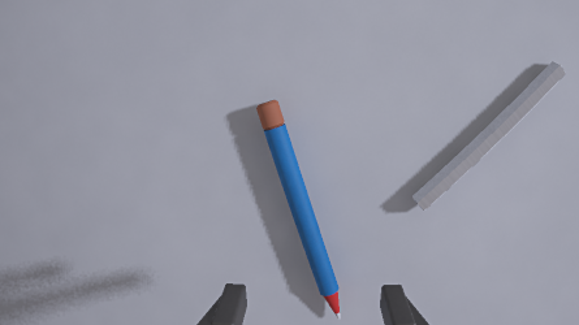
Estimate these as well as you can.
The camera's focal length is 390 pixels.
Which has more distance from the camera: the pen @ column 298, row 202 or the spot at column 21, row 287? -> the spot at column 21, row 287
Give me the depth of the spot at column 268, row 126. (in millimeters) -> about 145 millimeters
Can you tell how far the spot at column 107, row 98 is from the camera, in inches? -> about 6.2 inches
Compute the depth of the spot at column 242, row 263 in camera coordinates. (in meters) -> about 0.170 meters
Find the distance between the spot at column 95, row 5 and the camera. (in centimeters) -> about 14.9 centimeters
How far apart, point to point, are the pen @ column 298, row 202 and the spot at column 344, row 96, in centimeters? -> about 4.4 centimeters
